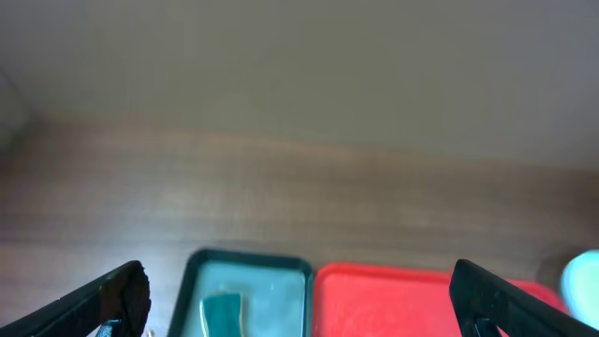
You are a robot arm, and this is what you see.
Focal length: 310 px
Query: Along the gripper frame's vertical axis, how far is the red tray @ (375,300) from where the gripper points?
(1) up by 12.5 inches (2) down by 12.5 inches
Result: (2) down by 12.5 inches
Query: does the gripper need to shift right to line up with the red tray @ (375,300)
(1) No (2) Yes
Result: (2) Yes
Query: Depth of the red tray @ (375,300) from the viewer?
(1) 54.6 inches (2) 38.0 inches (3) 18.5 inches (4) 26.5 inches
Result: (3) 18.5 inches
